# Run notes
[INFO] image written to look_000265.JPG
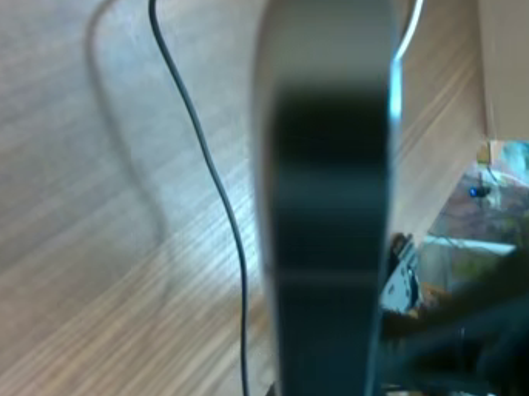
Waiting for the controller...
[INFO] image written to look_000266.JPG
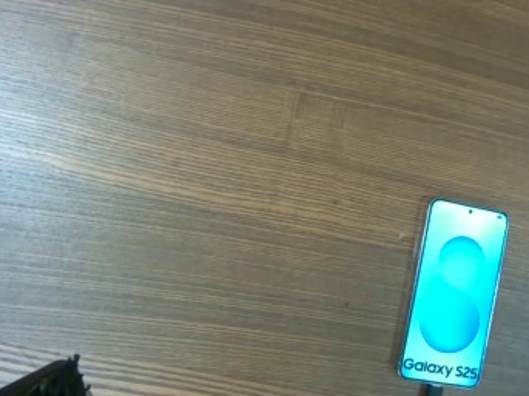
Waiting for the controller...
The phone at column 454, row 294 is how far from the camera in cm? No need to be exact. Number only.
38
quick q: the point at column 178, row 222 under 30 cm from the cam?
No.
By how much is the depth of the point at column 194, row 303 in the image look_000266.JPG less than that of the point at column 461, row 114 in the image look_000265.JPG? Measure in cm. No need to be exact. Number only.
40
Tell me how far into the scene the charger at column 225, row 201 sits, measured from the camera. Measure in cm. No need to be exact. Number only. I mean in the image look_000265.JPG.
39
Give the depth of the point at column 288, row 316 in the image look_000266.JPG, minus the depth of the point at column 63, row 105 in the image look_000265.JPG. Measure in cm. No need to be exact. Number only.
9
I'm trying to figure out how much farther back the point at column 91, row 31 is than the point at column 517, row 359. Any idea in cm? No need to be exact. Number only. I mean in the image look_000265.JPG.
12
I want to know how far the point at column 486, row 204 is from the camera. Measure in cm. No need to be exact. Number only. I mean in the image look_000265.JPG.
247
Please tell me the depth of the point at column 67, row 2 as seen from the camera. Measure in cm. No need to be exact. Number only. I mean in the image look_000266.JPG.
38
